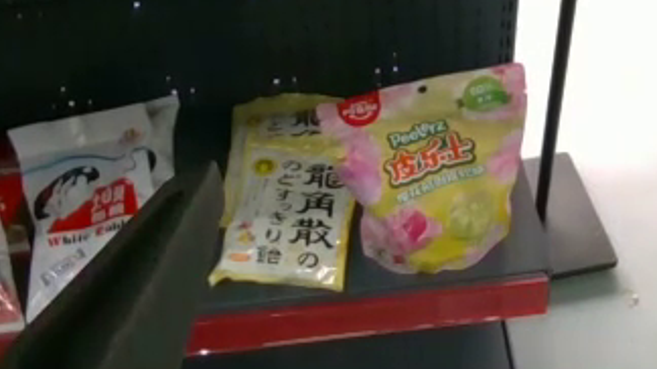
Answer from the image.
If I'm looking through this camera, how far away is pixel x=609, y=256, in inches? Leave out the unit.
48.1
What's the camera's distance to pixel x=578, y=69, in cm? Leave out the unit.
154.7
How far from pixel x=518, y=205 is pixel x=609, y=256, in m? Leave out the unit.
0.643
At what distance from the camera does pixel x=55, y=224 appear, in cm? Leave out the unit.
72.1
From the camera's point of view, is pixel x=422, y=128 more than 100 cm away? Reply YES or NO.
NO
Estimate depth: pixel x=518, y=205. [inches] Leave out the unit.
27.1
